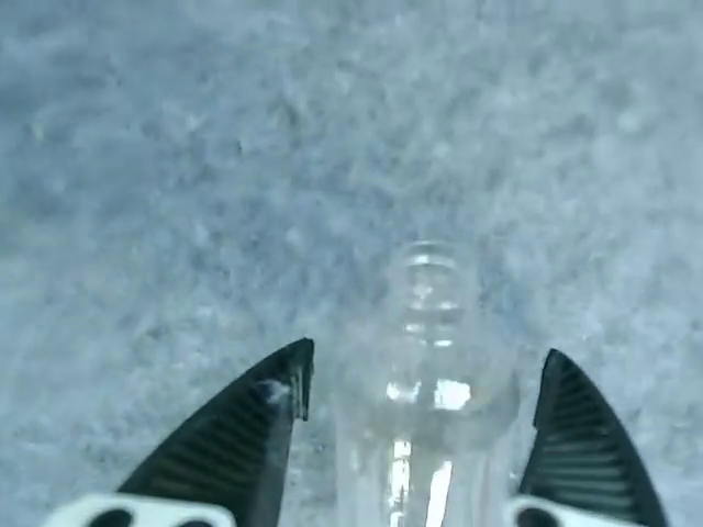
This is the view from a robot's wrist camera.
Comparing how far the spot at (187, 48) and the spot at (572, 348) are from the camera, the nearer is the spot at (187, 48).
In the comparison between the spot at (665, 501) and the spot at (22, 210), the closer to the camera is the spot at (22, 210).
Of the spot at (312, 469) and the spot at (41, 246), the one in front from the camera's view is the spot at (41, 246).
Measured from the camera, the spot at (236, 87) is 106 mm away.
